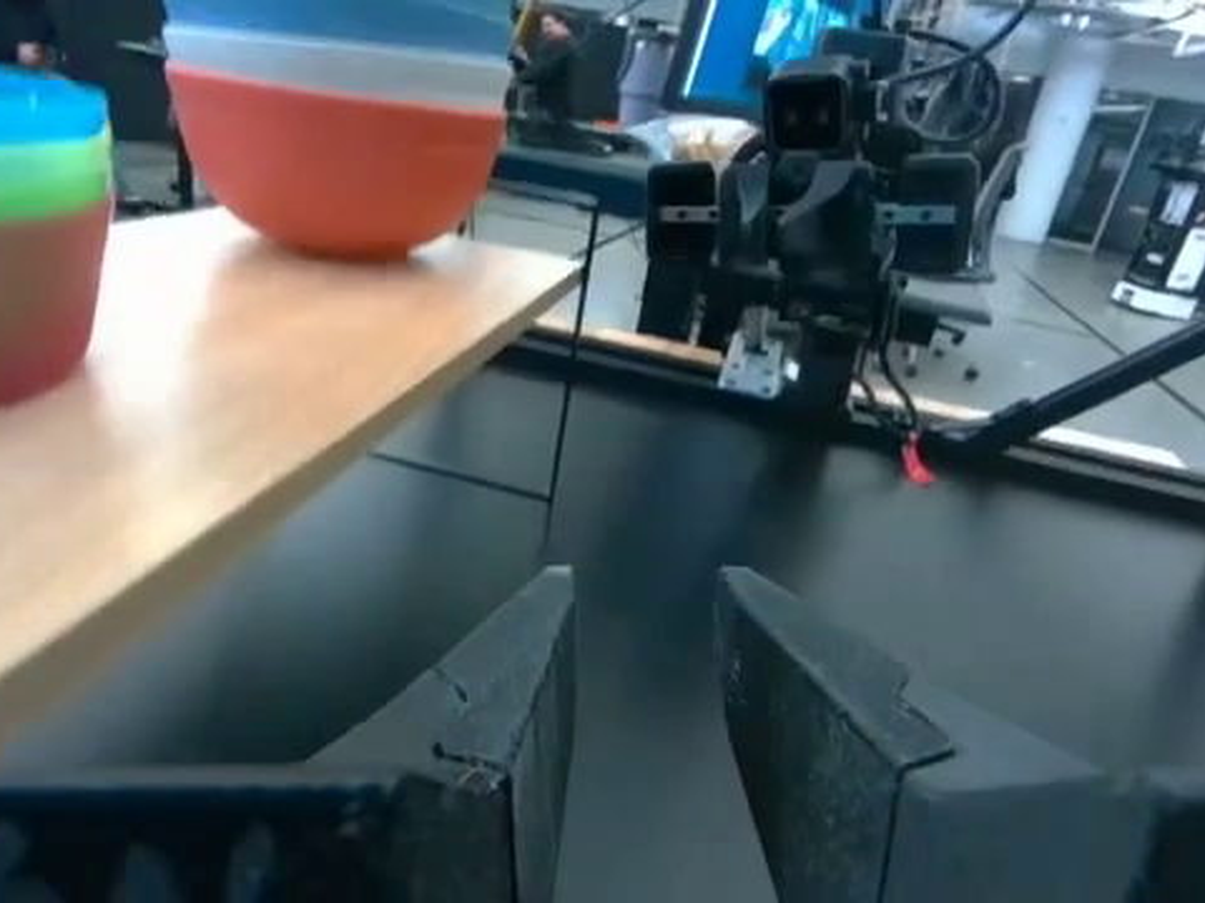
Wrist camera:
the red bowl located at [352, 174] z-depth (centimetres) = 32
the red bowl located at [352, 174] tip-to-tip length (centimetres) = 12
